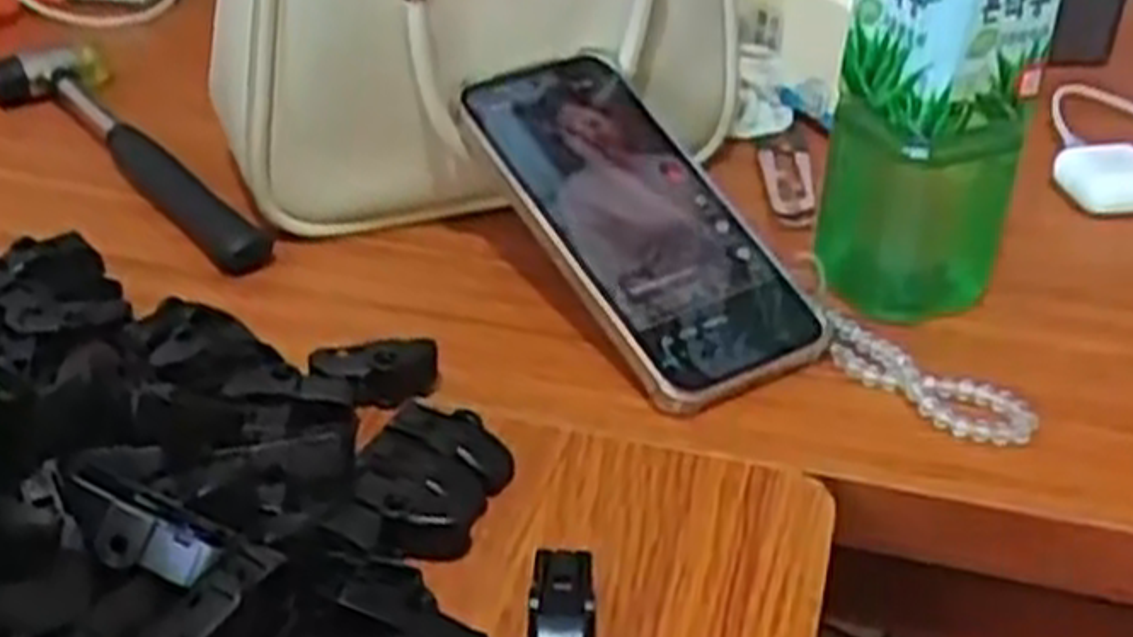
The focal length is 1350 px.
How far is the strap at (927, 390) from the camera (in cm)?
50.1
